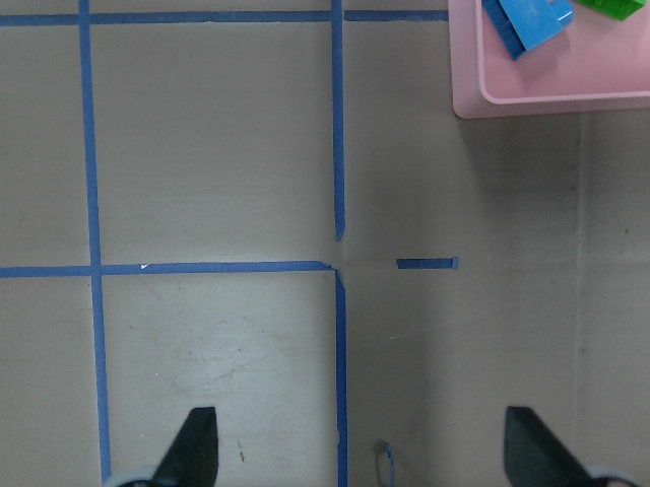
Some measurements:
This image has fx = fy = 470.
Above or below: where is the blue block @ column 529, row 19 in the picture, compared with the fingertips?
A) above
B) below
A) above
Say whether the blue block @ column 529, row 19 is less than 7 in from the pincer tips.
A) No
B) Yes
A) No
